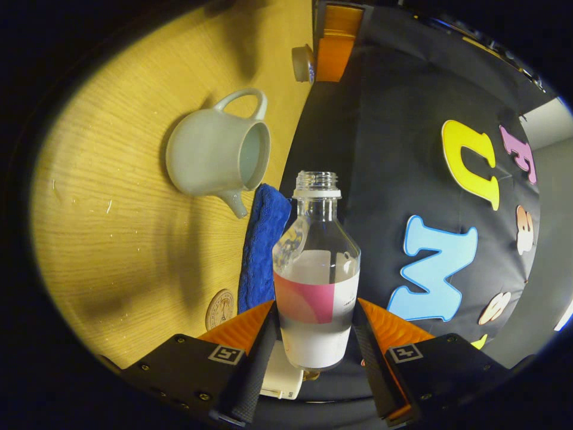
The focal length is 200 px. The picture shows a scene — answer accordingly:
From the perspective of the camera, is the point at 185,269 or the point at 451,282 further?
the point at 451,282

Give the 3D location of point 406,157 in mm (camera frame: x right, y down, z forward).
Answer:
(327, -186, 428)

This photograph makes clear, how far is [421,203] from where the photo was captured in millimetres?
410

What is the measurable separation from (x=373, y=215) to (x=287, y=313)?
0.404 meters

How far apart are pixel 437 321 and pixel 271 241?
2.001 feet

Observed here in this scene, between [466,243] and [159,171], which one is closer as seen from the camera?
[159,171]

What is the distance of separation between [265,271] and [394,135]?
1.757 feet

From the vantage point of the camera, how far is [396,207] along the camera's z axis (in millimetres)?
427

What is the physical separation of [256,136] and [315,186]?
0.078 metres

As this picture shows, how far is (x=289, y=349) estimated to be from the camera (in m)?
0.117

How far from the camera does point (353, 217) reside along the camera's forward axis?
0.451 m

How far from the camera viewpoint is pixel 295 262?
99mm

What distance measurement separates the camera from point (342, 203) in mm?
461

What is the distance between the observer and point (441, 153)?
1.312ft

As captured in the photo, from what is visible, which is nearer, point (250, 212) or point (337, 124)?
point (250, 212)

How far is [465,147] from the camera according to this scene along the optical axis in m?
0.368

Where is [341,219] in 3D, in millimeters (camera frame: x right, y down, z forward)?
(136, 13, 458)

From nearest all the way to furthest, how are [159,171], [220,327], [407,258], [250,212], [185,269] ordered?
[220,327], [159,171], [185,269], [250,212], [407,258]

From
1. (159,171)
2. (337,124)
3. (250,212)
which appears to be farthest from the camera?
(337,124)

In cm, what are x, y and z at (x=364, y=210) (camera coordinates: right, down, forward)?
(19.5, -1.4, 44.6)

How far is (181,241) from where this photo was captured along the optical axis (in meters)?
0.165

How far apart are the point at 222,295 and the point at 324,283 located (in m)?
0.211
